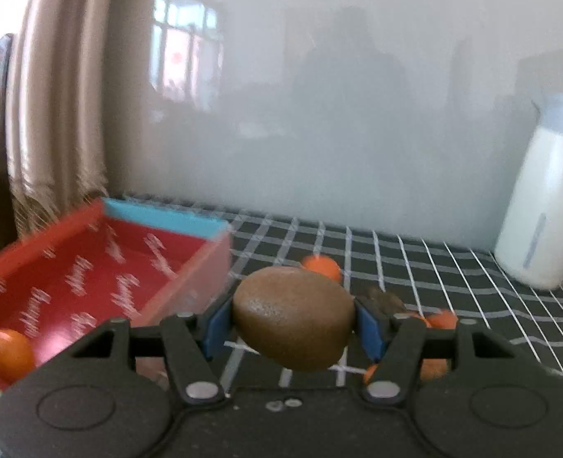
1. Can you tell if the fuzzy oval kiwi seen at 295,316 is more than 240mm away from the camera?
No.
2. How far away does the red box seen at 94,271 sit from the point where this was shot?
Around 277mm.
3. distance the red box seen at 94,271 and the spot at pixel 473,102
Around 538mm.
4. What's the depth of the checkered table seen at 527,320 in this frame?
Around 251mm.
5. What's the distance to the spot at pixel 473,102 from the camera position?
Around 363mm.
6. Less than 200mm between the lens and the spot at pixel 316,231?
No.
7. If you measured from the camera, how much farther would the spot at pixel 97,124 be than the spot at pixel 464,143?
Around 76mm.
